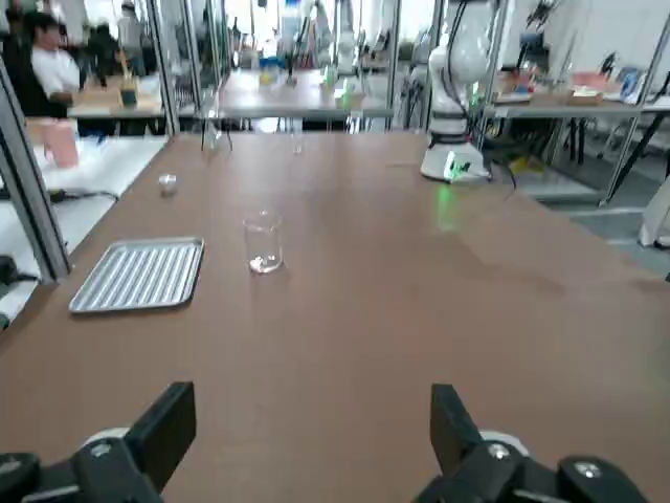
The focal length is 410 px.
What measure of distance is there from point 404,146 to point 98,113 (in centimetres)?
178.5

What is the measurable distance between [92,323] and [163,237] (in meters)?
0.312

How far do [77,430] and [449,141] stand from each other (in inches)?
46.67

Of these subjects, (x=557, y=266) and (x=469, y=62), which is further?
(x=469, y=62)

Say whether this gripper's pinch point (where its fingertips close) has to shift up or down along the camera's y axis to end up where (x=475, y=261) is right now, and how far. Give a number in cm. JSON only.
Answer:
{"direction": "up", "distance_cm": 4.2}

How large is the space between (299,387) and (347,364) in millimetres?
78

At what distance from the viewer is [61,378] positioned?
555 millimetres

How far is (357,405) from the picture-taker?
1.724 feet

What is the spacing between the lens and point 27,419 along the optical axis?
49.7 cm

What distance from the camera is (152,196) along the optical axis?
115.6 centimetres

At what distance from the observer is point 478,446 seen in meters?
0.098

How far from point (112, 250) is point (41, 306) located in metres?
0.196

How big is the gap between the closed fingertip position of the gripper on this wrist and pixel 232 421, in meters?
0.395

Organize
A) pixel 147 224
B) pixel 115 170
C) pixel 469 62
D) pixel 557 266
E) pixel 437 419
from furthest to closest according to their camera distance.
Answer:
pixel 115 170 → pixel 469 62 → pixel 147 224 → pixel 557 266 → pixel 437 419

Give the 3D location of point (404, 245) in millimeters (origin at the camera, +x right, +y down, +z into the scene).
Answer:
(152, -26, 912)

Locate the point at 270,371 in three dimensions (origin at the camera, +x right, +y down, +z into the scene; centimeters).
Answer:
(-9.4, 16.2, 57.5)

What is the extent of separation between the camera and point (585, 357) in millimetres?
607

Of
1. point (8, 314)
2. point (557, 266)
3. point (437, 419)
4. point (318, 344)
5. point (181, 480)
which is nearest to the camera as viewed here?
point (437, 419)

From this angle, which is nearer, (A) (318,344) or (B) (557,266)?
(A) (318,344)

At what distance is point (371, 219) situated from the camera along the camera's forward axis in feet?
3.400

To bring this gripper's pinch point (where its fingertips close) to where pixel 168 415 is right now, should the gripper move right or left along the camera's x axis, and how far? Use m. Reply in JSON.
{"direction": "left", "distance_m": 0.041}

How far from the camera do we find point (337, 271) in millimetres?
810

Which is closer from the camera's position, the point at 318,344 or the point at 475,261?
the point at 318,344

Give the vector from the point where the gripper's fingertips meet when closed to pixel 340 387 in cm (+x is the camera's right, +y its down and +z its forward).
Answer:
(1.3, 12.6, 39.6)

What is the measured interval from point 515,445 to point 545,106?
315.6 centimetres

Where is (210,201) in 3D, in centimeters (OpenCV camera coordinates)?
(-34.8, -15.3, 112.2)

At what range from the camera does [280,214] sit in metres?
1.055
